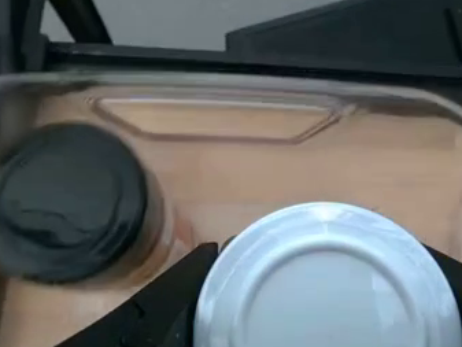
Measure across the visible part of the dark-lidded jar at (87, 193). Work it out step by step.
Physical span ≈ 4.0 cm
Edges: (87, 124), (87, 279)
Span in the image = 279 − 124 = 155 px
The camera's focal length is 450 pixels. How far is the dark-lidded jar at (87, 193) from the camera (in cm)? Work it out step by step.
Distance from the camera = focal length × physical span / span in the image = 450 × 4.0 / 155 = 11.6 cm
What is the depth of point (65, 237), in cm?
10.7
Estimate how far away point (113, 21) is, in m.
1.208
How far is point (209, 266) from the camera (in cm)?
9.0
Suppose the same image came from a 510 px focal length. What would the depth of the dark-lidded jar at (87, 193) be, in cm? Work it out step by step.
Distance from the camera = focal length × physical span / span in the image = 510 × 4.0 / 155 = 13.2 cm
